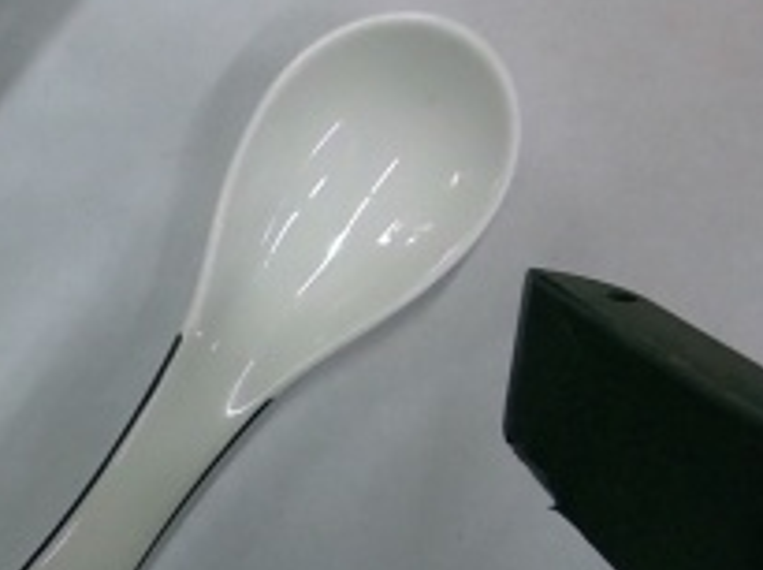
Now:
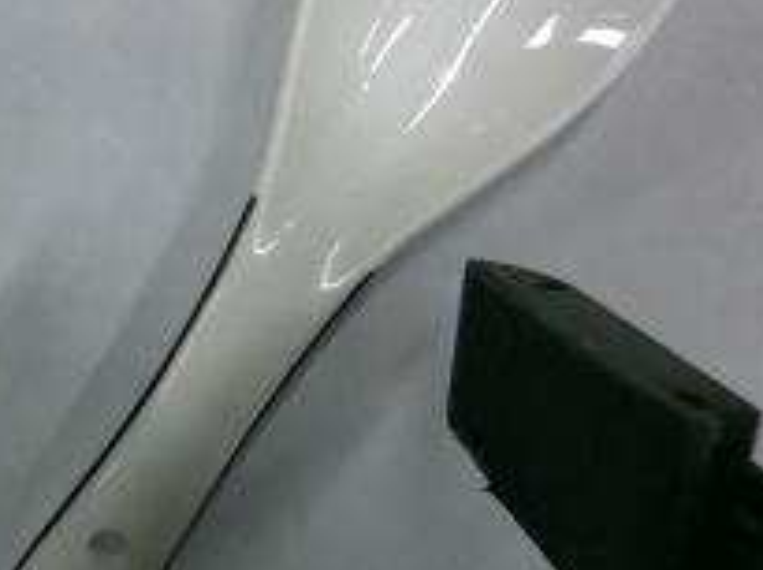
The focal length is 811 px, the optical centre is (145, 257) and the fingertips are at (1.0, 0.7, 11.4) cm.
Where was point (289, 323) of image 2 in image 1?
[202, 439]
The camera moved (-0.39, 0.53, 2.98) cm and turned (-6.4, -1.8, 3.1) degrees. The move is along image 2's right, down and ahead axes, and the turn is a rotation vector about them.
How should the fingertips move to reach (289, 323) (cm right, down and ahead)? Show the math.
In image 1: (202, 439)
Lens distortion: small
With the camera's turn undone = (202, 439) rotated by (6.4, 1.8, -3.1) degrees = (234, 342)
Shift in x = 234 − 289 = -55 px
Pixels from centre = 234 − 145 = 89 px
Depth = (focal length × move right − pixels from centre × move ahead) ÷ shift = (811 × (-0.39) − 89 × 2.98) ÷ (-55) = (-316.29 − 265.22) ÷ (-55) = -581.51 ÷ (-55) = 10.6 cm
Right of the camera = (x − centre x) × depth ÷ focal length = (289 − 145) × 10.6 ÷ 811 = 1.9 cm
Down from the camera = (y − centre y) × depth ÷ focal length = (323 − 257) × 10.6 ÷ 811 = 0.9 cm
From the fingertips = (right, down, depth) − fingertips = (1.9, 0.9, 10.6) − (1.0, 0.7, 11.4) = (0.9, 0.2, -0.8) cm
Between the fingers? yes
